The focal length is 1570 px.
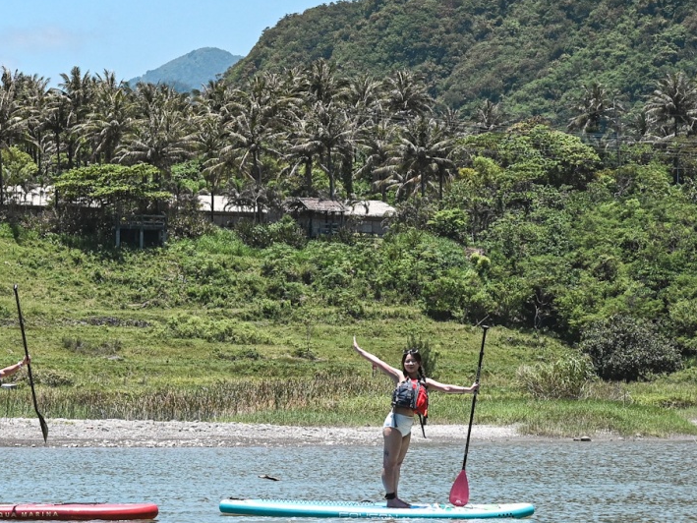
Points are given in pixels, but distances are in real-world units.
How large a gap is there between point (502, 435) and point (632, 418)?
5.57 meters

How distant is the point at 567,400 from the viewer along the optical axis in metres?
61.7

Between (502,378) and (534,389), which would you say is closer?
(534,389)

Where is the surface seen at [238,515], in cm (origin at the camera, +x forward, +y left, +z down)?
(2701, 189, 439)

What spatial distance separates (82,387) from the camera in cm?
6713

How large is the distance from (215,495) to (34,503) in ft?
16.7

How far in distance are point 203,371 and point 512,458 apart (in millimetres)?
37084

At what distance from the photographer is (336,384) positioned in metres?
62.0

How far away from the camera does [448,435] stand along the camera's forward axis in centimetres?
5002

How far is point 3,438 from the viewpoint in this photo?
45.0 m

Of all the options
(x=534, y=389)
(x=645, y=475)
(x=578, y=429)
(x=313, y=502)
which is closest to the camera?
(x=313, y=502)

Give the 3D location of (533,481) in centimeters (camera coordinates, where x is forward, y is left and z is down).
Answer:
(3577, -414, 495)

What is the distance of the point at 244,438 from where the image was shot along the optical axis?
4720 centimetres

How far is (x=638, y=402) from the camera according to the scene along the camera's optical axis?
207 feet

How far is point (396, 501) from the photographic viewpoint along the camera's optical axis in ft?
87.2

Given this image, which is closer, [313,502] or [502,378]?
[313,502]

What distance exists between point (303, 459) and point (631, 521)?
1487 centimetres

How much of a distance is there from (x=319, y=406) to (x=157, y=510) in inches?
1176

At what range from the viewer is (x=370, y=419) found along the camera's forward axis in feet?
176

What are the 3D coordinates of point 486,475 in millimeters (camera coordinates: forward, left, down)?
(37249, -3221, 5026)

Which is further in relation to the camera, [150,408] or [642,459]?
[150,408]

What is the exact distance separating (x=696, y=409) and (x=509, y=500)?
3279 centimetres

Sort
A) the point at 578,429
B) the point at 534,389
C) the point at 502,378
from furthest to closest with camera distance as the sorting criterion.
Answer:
the point at 502,378
the point at 534,389
the point at 578,429
